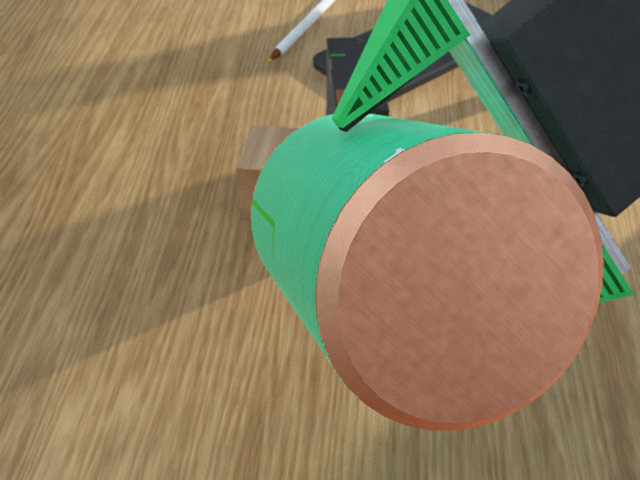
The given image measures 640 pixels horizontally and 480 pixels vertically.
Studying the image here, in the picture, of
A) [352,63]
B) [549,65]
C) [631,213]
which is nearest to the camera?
[549,65]

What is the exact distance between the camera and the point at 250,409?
34.5cm

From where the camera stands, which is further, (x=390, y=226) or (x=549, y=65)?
(x=549, y=65)

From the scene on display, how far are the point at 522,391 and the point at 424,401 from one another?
0.084 ft

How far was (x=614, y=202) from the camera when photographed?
224 mm

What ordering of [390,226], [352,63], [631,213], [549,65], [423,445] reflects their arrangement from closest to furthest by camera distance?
[390,226] < [549,65] < [423,445] < [352,63] < [631,213]

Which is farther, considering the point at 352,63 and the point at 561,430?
the point at 352,63

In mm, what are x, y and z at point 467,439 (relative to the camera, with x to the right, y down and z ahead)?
(66, 89, 334)

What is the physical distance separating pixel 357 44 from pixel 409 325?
0.279m

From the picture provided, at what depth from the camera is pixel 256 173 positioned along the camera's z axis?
0.408m

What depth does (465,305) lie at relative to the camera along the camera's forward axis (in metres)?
0.175

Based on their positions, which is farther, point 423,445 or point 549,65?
point 423,445

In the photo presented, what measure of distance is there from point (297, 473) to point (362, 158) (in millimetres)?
186

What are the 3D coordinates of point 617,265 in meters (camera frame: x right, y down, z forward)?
(0.095, 0.008, 0.238)

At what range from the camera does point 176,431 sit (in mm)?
337

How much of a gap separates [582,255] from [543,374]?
0.031 meters

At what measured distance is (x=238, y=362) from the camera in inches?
14.32

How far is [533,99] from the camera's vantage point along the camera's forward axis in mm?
215

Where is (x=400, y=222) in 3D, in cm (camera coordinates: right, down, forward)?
(1.8, -0.4, 16.7)

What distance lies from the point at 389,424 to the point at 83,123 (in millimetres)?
301

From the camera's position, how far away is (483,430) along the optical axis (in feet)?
1.105

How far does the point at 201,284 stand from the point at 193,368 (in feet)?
0.180

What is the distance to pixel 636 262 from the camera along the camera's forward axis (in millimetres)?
412
